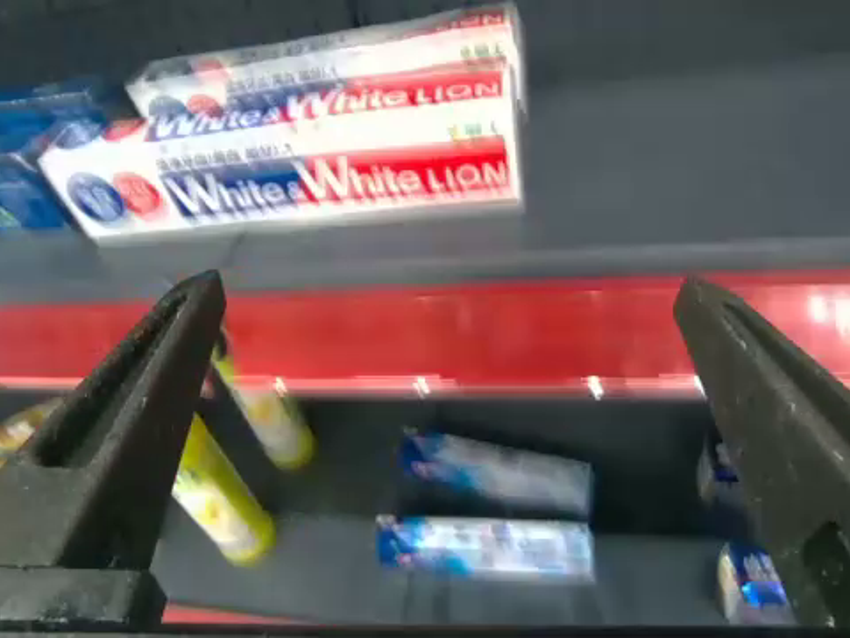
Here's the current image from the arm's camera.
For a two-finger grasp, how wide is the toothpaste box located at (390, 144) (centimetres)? about 4.7 centimetres
